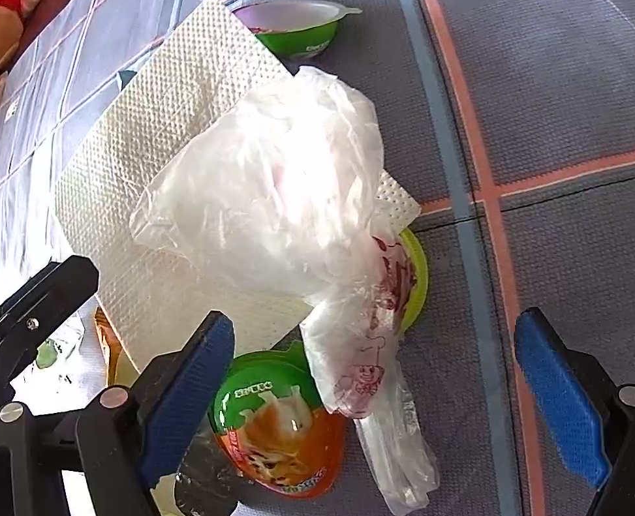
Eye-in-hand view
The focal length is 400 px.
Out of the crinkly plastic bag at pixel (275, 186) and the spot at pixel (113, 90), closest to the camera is the crinkly plastic bag at pixel (275, 186).
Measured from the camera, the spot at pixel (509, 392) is 13 cm away.
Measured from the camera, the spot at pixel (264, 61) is 14 cm away.
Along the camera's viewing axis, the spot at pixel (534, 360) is 9 cm out.
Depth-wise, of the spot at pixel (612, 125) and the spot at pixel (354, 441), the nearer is the spot at pixel (612, 125).
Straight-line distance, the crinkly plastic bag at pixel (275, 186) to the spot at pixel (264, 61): 6 cm.
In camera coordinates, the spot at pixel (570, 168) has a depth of 12 cm.
